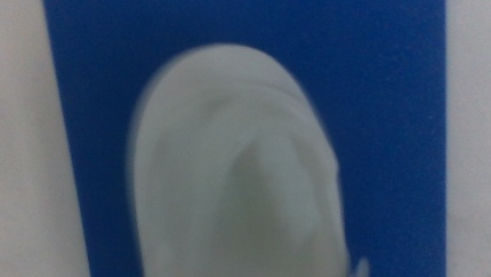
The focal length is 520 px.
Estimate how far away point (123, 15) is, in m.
0.133
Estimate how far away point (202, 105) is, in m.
0.133
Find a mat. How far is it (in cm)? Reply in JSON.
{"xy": [392, 105], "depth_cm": 12.9}
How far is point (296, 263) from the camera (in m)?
0.139
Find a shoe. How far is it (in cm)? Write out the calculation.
Location: (243, 208)
Edge pixels: (136, 226), (343, 222)
Apparent size = √((343 - 136)² + (226 - 222)²) = 207 px
Actual size ≈ 5.7 cm
Depth = focal length · actual size / apparent size = 520 · 5.7 / 207 = 14.3 cm
